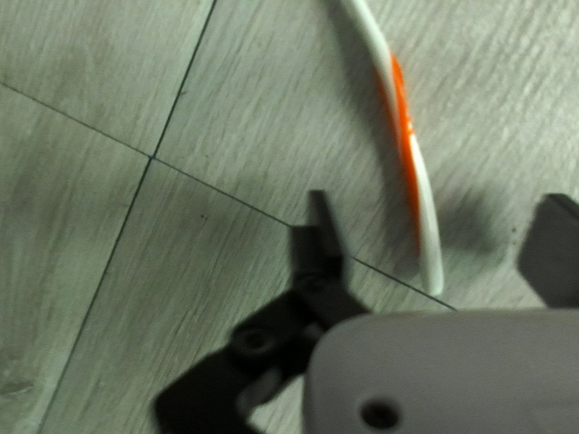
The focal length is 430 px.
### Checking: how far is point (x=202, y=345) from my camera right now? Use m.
around 0.192 m

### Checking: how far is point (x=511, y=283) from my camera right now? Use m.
around 0.176 m

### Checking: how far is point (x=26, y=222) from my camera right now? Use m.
around 0.186 m

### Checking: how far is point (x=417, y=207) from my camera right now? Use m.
around 0.168 m

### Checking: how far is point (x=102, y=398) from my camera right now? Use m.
around 0.202 m

